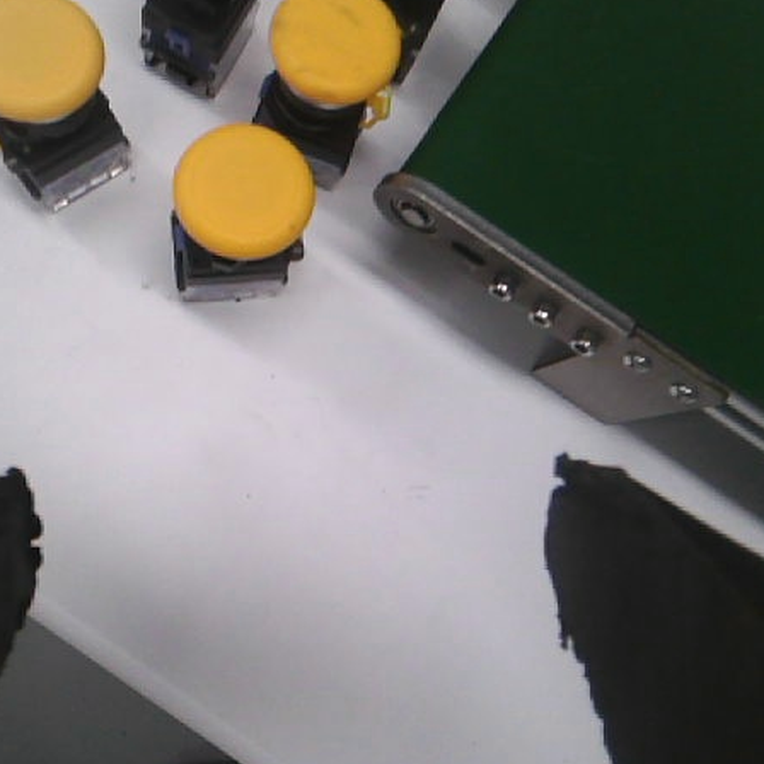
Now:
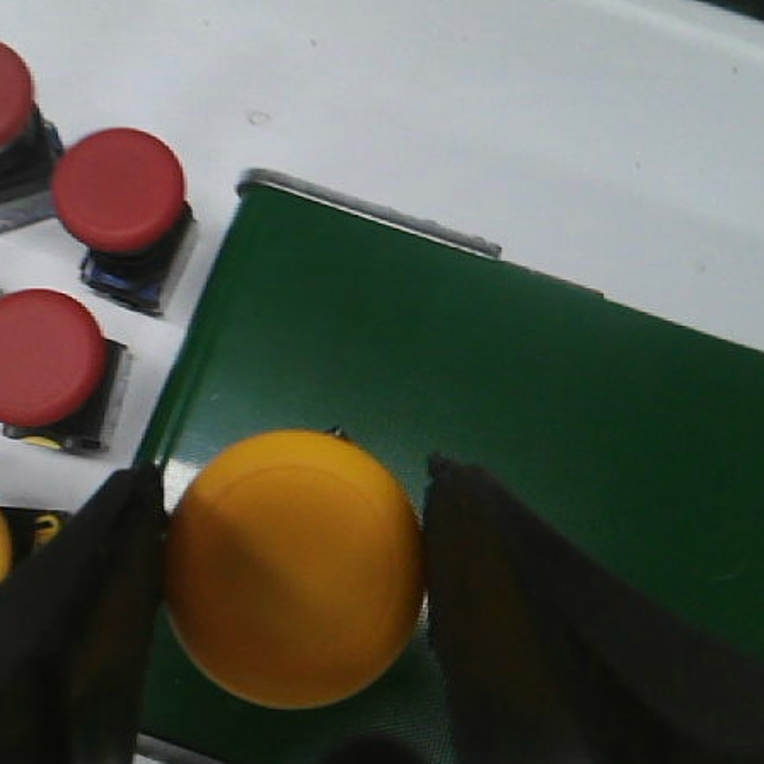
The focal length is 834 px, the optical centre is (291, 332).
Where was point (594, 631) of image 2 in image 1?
on the gripper
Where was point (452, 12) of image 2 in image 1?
out of view
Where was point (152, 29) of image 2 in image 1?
out of view
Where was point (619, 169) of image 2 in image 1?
out of view
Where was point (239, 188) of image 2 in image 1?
out of view
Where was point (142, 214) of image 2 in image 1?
out of view
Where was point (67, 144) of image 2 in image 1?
out of view
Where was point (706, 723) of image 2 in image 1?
on the gripper
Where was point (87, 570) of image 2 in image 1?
on the gripper
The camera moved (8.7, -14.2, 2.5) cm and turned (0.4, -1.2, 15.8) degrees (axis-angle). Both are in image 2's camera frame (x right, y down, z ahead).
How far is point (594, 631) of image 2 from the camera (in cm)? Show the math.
In image 1: it moves with the camera, so can't triangulate
Estimated depth ≈ 7.5 cm
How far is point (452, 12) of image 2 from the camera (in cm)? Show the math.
In image 1: out of view, so can't triangulate
Estimated depth ≈ 34.4 cm
